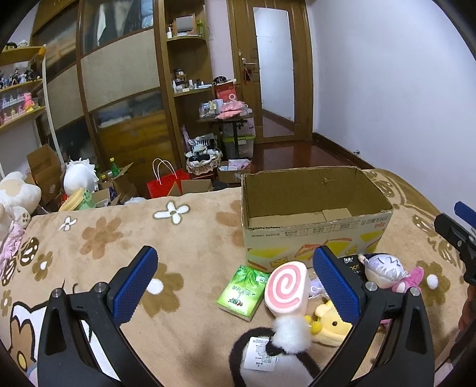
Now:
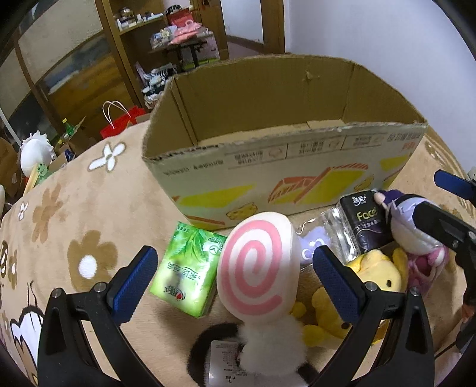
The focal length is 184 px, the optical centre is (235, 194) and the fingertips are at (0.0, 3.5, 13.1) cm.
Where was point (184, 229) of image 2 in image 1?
[244, 268]
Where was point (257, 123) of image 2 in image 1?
[290, 210]
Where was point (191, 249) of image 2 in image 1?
[248, 279]
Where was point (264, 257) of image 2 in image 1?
[291, 281]
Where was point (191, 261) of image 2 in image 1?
[248, 285]
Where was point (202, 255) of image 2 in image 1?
[255, 282]
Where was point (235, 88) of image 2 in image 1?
[281, 187]
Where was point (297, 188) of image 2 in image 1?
[310, 250]
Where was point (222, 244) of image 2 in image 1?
[267, 277]
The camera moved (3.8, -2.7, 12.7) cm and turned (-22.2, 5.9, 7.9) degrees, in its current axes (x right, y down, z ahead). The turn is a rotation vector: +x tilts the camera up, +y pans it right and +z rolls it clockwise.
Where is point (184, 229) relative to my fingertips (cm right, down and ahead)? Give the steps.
Match in image 1: (244, 268)
Lens distortion: small
With the camera's turn undone = (244, 268) rotated by (22.2, -5.9, -7.9) degrees = (230, 193)
Parallax in x = 230 - 184 = 46 px
Pixels from centre = 230 - 235 = -5 px
Depth = (focal length × move right - pixels from centre × move ahead) / parallax = (184 × 3.8 - (-5) × 12.7) / 46 = (699.2 - (-63.5)) / 46 = 762.7 / 46 = 16.6 cm
Right of the camera ≈ -4.8 cm
Down from the camera ≈ 3.2 cm
Offset = (right, down, depth) - fingertips = (-4.8, 3.2, 16.6) - (0.0, 3.5, 13.1) = (-4.8, -0.3, 3.5) cm
Would closing now pinch that exact spot? no
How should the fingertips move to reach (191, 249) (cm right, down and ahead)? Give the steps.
Match in image 1: (248, 279)
Lens distortion: too large to triangulate
Depth ≈ 14.5 cm
Right of the camera ≈ -3.7 cm
Down from the camera ≈ 4.5 cm
Offset = (right, down, depth) - fingertips = (-3.7, 4.5, 14.5) - (0.0, 3.5, 13.1) = (-3.7, 1.0, 1.4) cm
Would closing now pinch that exact spot? maybe
